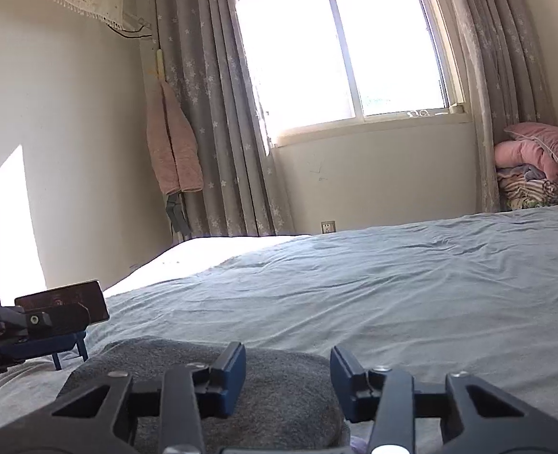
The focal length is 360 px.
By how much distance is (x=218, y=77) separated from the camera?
6.826 ft

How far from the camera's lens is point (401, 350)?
0.372m

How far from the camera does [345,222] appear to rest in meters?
2.215

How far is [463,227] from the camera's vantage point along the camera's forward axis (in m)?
0.950

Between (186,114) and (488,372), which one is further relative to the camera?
(186,114)

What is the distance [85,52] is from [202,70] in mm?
760

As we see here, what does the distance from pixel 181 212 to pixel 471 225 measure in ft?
5.652

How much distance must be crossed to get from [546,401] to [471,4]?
7.720 ft

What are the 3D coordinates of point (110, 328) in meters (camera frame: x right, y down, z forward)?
(-0.326, 0.187, 0.613)

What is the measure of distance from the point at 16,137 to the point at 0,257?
51.8 cm

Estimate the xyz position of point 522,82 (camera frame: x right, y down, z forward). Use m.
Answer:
(1.523, -0.966, 1.739)

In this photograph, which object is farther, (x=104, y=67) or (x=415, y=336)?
(x=104, y=67)

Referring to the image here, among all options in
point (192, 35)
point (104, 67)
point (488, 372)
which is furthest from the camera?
point (192, 35)

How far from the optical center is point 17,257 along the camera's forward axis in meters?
1.156

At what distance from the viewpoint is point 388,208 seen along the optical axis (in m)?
2.141

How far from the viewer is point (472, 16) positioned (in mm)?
1689

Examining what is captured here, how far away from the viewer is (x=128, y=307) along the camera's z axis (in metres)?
0.712

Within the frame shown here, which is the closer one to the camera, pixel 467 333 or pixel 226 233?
pixel 467 333

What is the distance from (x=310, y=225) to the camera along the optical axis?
88.83 inches

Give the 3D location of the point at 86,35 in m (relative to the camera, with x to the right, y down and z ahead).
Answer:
(-1.128, -1.166, 1.663)

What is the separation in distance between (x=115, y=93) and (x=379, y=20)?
70.67 inches

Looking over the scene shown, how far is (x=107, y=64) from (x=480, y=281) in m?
2.250

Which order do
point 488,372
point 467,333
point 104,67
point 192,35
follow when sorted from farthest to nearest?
point 192,35
point 104,67
point 467,333
point 488,372
